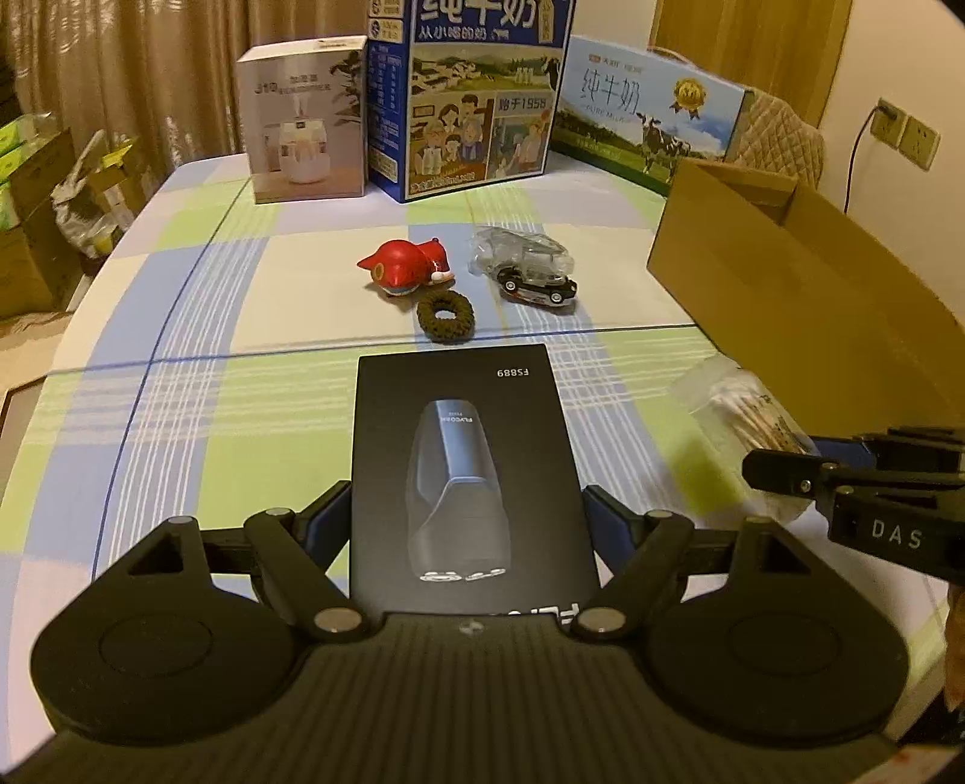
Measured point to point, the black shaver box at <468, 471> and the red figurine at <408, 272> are 23.4 cm apart.
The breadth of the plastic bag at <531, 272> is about 5.7 cm.
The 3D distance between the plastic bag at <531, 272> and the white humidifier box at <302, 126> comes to 29.4 cm.
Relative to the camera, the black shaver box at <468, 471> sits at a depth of 13.3 cm.
